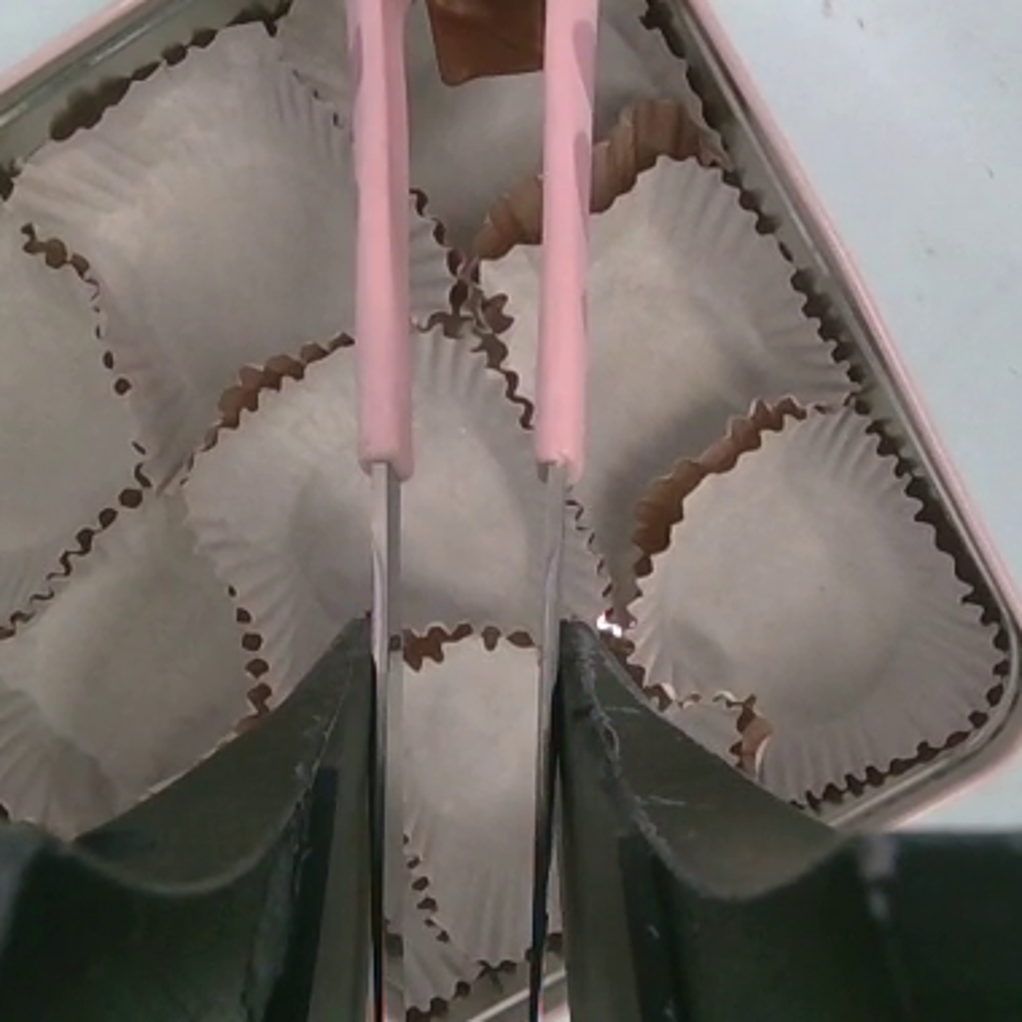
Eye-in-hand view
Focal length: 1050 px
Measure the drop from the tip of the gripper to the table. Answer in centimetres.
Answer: 7.9 cm
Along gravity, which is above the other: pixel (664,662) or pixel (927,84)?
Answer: pixel (664,662)
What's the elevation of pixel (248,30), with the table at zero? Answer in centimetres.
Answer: 2.6 cm
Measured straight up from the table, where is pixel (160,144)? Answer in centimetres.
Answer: 1.7 cm
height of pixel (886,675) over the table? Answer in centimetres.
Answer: 1.7 cm
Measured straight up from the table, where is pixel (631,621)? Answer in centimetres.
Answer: 3.0 cm
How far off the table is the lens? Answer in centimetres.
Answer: 22.4 cm
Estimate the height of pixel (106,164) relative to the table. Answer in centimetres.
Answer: 1.8 cm
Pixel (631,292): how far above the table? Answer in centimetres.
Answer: 1.5 cm
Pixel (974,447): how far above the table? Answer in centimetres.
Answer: 0.0 cm
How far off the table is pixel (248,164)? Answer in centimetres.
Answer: 1.6 cm
